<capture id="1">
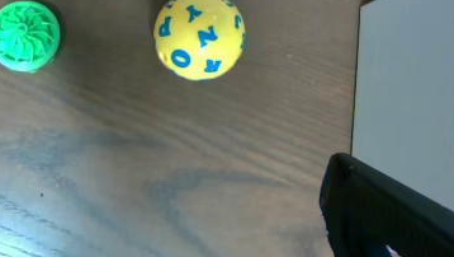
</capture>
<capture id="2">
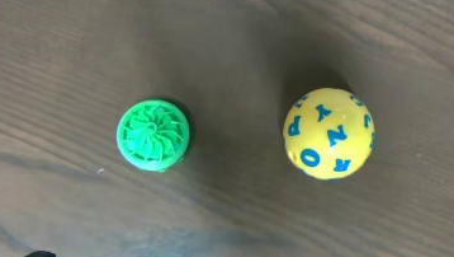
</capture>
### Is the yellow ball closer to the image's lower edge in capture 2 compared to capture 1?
Yes

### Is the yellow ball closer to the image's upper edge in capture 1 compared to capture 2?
Yes

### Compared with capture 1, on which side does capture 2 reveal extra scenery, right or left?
Left

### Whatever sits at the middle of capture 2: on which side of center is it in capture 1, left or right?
Left

